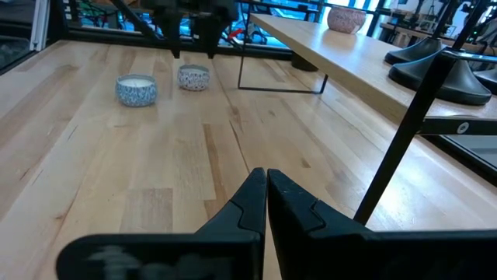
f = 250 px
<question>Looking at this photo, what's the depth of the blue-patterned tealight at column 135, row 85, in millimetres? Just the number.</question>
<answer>378</answer>
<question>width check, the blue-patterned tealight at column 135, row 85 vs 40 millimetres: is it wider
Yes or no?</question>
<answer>Yes.</answer>
